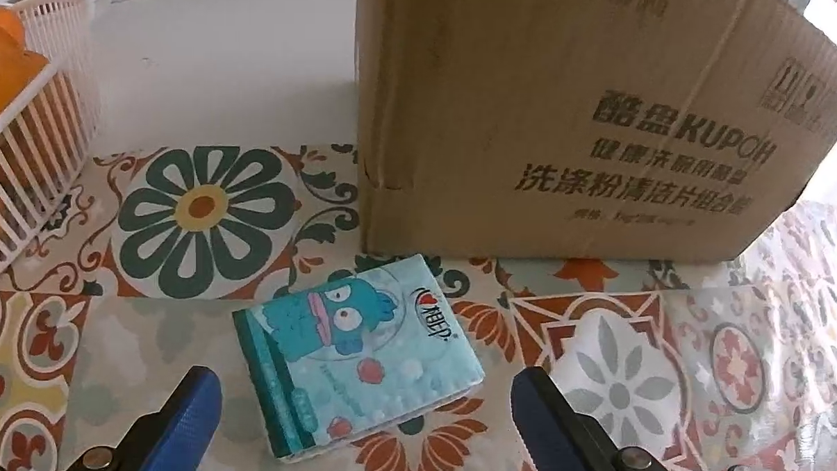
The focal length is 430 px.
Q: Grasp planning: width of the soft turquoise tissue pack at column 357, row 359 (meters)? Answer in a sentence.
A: A gripper closing on the soft turquoise tissue pack at column 357, row 359 needs an opening of about 0.070 m.
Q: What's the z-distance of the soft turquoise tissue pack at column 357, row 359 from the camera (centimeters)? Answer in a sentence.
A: The distance between the lens and the soft turquoise tissue pack at column 357, row 359 is 13.1 cm.
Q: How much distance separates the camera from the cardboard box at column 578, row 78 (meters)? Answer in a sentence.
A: From the viewpoint of this photo, the cardboard box at column 578, row 78 is 0.103 m away.
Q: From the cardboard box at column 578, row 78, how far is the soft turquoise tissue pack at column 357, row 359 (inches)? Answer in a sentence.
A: The cardboard box at column 578, row 78 and the soft turquoise tissue pack at column 357, row 359 sit about 4.3 in from each other.
